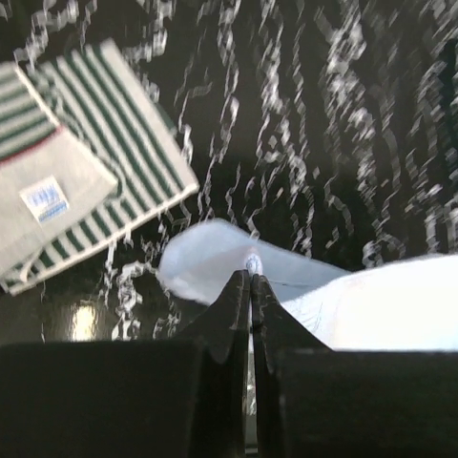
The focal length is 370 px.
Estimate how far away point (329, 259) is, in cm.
46.6
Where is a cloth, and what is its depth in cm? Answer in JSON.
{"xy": [17, 196], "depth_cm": 35.6}
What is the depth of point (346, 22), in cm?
55.2
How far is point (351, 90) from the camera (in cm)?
52.8
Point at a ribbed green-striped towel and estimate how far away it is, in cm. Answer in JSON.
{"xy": [89, 86], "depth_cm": 41.8}
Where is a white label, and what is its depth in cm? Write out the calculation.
Position in the image: (47, 202)
Edge pixels: (36, 183), (53, 218)
Size in pixels = sqrt((53 - 36)^2 + (218 - 183)^2) = 39 px
True size: about 3.8 cm
Distance from the camera = focal length * true size / size in pixels = 370 * 3.8 / 39 = 36.1 cm
